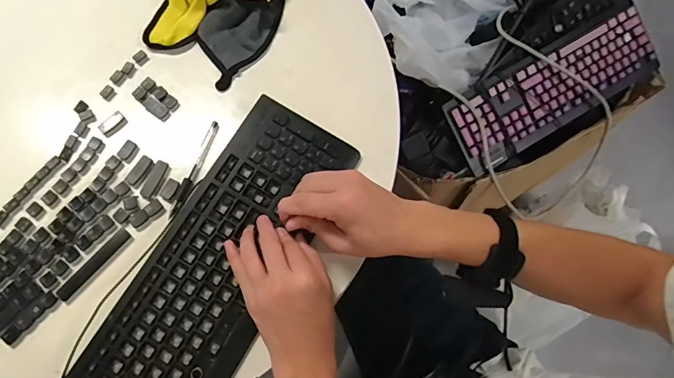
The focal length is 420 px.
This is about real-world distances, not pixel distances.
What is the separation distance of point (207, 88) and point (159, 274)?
9.74 inches

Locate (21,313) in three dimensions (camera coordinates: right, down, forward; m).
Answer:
(-0.345, 0.137, 0.420)

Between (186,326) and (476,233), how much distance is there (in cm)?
32.1

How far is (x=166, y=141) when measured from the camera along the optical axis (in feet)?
1.661

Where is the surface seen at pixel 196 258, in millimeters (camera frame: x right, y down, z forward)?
(-158, 78, 451)

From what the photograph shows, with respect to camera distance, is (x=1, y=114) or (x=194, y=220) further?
(x=1, y=114)

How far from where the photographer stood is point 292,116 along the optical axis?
514 mm

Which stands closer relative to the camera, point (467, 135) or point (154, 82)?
point (154, 82)

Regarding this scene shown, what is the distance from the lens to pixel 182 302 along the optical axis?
0.438 meters

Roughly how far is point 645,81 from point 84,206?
3.509 feet

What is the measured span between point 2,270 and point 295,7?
0.493 meters

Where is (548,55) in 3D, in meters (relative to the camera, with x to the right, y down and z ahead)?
(0.385, -0.247, 0.826)

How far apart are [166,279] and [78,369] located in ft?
0.410

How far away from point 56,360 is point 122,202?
185mm

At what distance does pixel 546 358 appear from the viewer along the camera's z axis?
55.28 inches

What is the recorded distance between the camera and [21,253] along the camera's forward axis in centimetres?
44.1

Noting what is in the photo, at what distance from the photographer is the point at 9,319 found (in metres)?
0.418

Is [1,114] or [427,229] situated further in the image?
[1,114]

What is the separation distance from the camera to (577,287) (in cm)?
45.3

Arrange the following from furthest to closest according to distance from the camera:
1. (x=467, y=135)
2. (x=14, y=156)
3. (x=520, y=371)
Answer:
(x=467, y=135) > (x=520, y=371) > (x=14, y=156)

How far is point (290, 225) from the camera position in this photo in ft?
1.437

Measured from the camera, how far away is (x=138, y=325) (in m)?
0.422

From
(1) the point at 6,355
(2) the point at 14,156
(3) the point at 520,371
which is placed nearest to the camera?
(1) the point at 6,355
